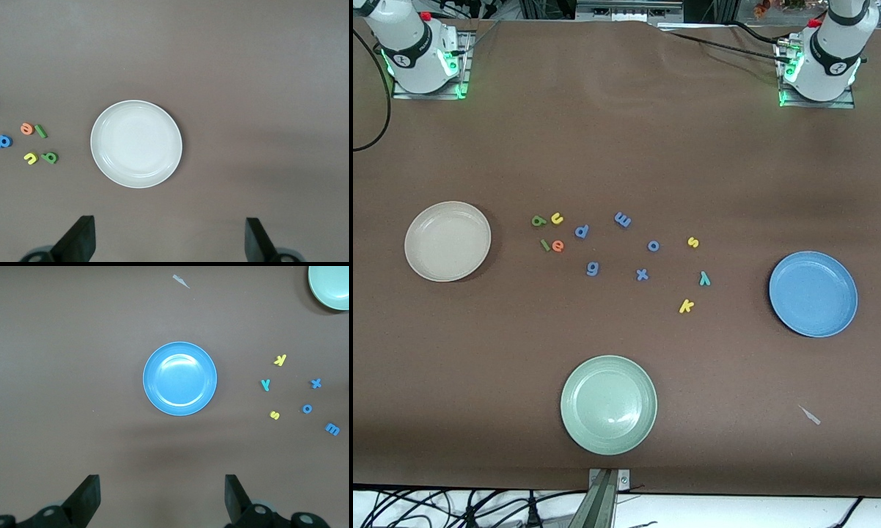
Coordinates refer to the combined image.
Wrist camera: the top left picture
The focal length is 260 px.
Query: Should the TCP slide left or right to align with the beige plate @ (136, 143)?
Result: Left, as far as I can tell.
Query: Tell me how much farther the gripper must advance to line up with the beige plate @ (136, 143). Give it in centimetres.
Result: Around 41.3 cm forward.
